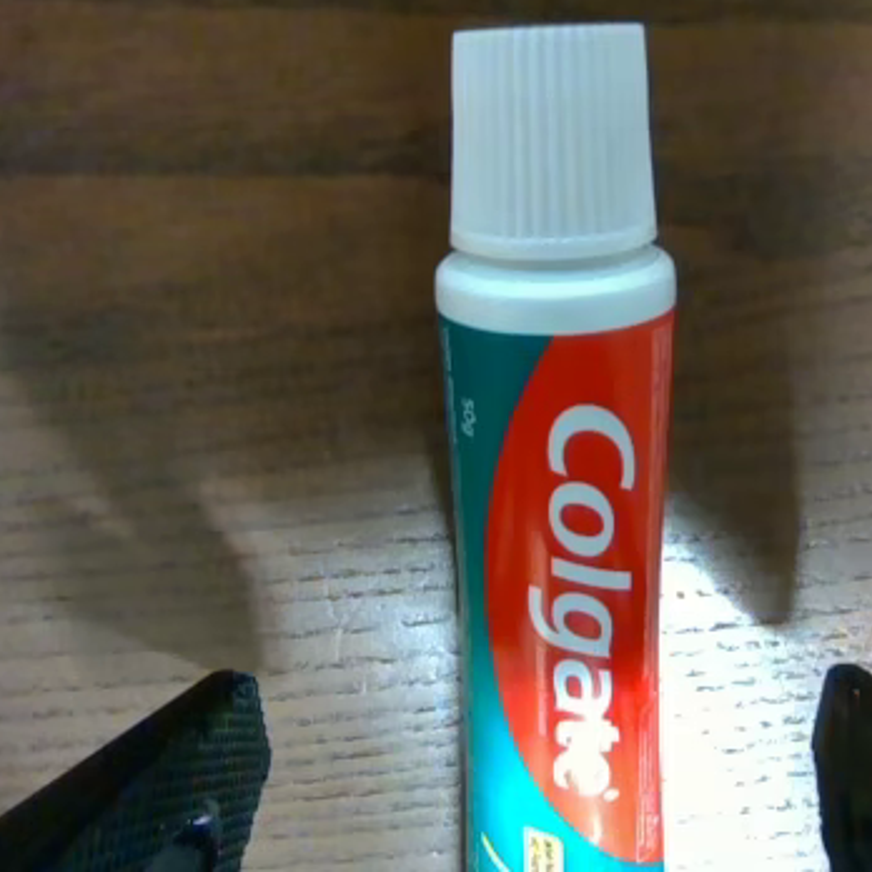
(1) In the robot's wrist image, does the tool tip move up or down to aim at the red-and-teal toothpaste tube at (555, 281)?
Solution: up
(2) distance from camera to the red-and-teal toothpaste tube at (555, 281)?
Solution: 67 mm
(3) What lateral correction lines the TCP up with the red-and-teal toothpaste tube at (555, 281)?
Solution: 4 mm right
